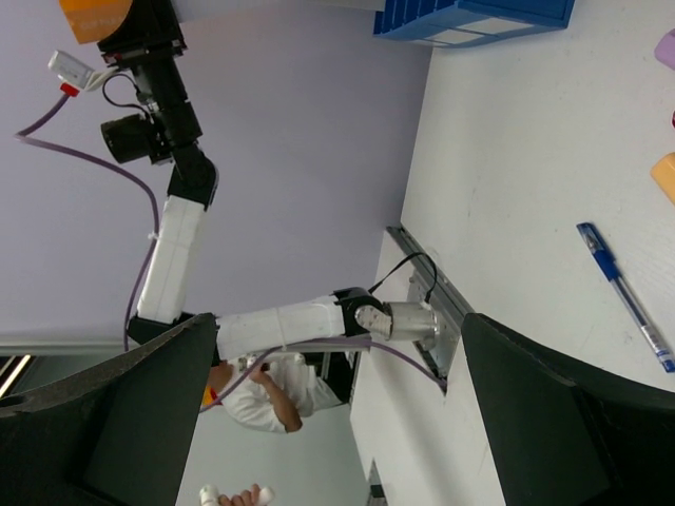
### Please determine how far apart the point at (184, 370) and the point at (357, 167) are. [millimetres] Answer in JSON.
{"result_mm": 753}

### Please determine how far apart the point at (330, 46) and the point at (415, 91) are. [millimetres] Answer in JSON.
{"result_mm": 178}

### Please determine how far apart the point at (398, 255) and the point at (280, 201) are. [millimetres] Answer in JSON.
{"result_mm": 264}

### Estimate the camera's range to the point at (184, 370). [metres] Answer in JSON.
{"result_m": 0.120}

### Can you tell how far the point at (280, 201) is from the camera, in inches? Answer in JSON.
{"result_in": 33.3}

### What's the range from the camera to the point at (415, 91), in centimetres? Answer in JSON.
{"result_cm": 78.5}

